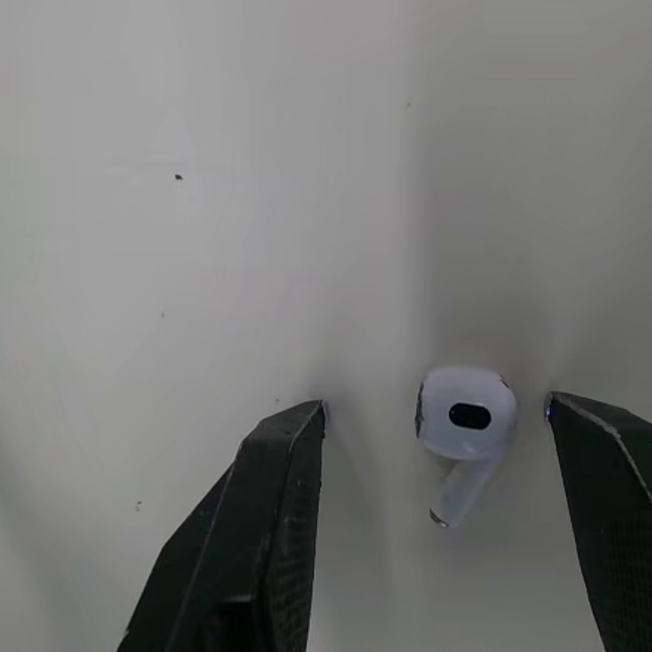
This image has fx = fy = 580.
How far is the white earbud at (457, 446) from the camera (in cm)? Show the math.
Real span ≈ 1.4 cm
Edges: (426, 446), (506, 446)
Span in pixels = 506 − 426 = 80 px
Distance from the camera = focal length × real span / span in pixels = 580 × 1.4 / 80 = 10.2 cm
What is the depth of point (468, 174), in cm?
8.9
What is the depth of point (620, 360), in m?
0.098
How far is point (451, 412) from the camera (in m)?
0.097
